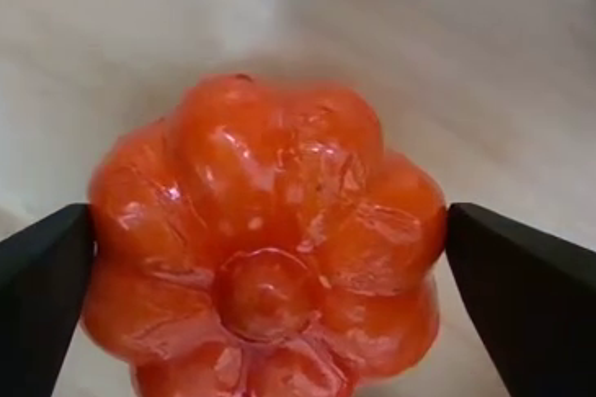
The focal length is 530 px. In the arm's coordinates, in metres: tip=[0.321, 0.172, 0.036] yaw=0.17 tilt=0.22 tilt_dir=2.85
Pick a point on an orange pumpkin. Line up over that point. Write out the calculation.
Orange pumpkin: pixel (265, 257)
Going straight down, the gripper lands at: (283, 232)
Offset right in the image ≈ -0.002 m
Offset up in the image ≈ 0.001 m
Image right, in the arm's axes = (cos(yaw), sin(yaw)) = (cos(0.17), sin(0.17)) = (0.986, 0.169)
Image up, in the arm's axes = (-sin(yaw), cos(yaw)) = (-0.169, 0.986)
Move = offset right * image right + offset up * image up = -0.002 * (0.986, 0.169) + 0.001 * (-0.169, 0.986) = (-0.002, 0.001) m
Goal = tip + move = (0.321, 0.172) + (-0.002, 0.001) = (0.319, 0.173) m
Distance to move = sqrt((-0.002)^2 + 0.001^2) = 0.002 m
Lined up before moving (within 0.02 m)? 0.002 < 0.02, so yes
